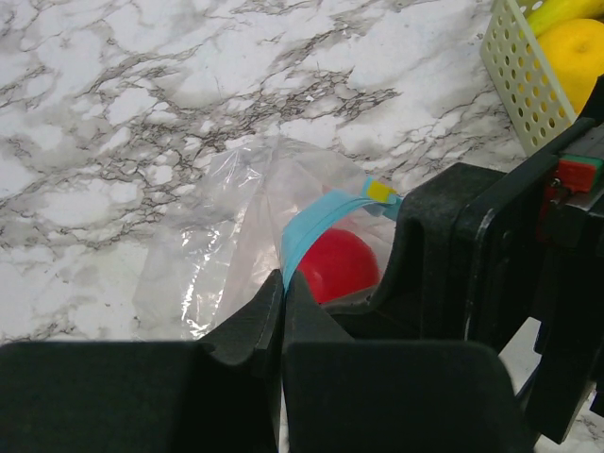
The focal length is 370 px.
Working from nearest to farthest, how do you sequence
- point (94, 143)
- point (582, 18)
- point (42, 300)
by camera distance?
point (582, 18) → point (42, 300) → point (94, 143)

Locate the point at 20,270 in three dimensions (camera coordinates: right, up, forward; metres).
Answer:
(-0.294, -0.040, 0.378)

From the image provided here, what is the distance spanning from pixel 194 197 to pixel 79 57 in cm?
24.3

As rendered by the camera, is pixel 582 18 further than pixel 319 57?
No

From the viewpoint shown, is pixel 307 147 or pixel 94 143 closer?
pixel 307 147

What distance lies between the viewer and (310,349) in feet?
0.108

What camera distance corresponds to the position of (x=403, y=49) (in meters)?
0.383

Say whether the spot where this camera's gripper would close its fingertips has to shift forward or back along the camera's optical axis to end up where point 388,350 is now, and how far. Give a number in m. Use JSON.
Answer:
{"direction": "back", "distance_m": 0.116}

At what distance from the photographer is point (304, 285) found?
0.122 meters

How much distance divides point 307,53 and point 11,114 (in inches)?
13.83

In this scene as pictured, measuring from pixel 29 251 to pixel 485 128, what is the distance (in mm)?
476

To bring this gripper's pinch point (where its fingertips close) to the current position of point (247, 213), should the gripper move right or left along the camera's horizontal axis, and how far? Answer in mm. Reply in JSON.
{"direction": "left", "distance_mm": 49}

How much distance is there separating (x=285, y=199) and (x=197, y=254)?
10.0 centimetres

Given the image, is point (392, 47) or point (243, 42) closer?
point (392, 47)

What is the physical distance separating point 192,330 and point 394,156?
0.252 m

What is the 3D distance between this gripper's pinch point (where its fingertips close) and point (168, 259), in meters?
0.246

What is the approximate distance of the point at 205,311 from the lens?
1.125 feet

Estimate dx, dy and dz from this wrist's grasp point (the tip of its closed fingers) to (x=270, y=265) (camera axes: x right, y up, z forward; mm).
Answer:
(-26, -13, 196)

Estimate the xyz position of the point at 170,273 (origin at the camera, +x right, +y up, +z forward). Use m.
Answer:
(-0.130, -0.041, 0.356)

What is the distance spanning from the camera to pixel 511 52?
0.310m

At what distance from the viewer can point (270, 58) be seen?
40.1 centimetres

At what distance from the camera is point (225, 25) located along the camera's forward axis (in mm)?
419

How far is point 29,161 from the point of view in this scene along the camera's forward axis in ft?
1.340

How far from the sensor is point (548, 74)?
10.60 inches

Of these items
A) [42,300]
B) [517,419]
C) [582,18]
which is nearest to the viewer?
[517,419]

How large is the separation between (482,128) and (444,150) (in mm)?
43

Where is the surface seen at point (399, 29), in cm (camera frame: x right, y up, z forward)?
(10.0, 21.4, 38.9)
